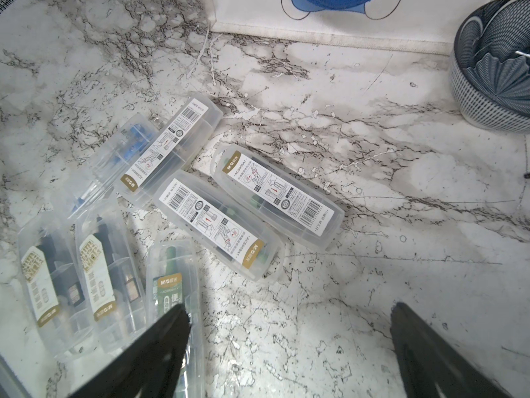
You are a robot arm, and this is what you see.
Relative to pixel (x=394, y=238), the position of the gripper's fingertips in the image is lower.
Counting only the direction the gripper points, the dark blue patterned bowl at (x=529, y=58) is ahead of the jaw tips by 17 centimetres.
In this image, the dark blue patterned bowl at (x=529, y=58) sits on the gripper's right.
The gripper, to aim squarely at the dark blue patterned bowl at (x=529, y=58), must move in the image up.
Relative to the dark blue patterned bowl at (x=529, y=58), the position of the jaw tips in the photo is lower.
